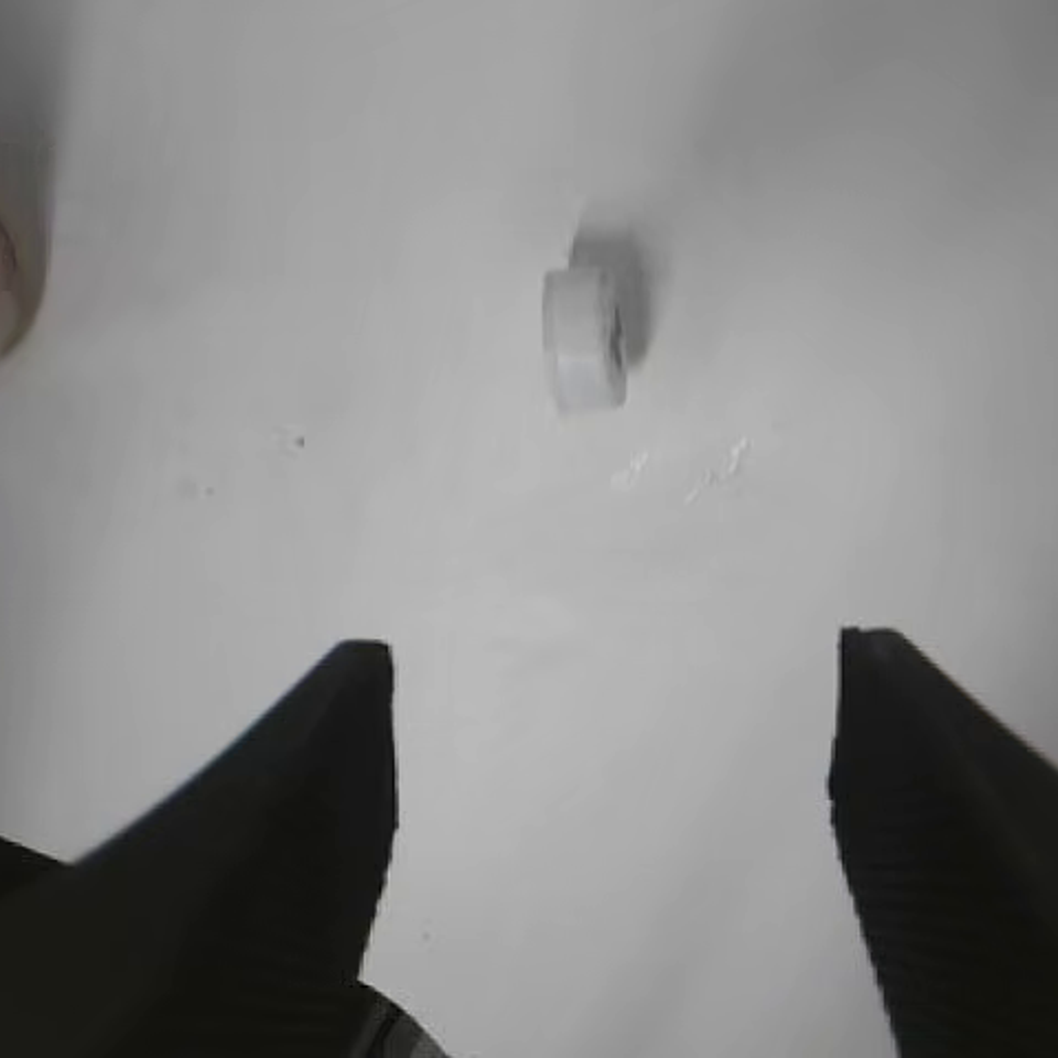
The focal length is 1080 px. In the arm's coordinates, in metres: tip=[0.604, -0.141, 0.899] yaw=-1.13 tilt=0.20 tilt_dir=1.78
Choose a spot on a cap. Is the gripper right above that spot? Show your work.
Cap: pixel (585, 342)
Going straight down, the gripper lands at: (715, 396)
Gap right in the picture ≈ -0.023 m
Gap up in the picture ≈ 0.017 m
Picture right, in the arm's axes = (cos(yaw), sin(yaw)) = (cos(-1.13), sin(-1.13)) = (0.427, -0.904)
Picture up, in the arm's axes = (-sin(yaw), cos(yaw)) = (0.904, 0.427)
Move = gap right × picture right + gap up × picture up = -0.023 × (0.427, -0.904) + 0.017 × (0.904, 0.427) = (0.006, 0.028) m
New position = tip + move = (0.604, -0.141) + (0.006, 0.028) = (0.610, -0.113) m
Length of the move = √(0.006² + 0.028²) = 0.029 m
Lined up (within 0.02 m)? 0.029 ≥ 0.02, so no
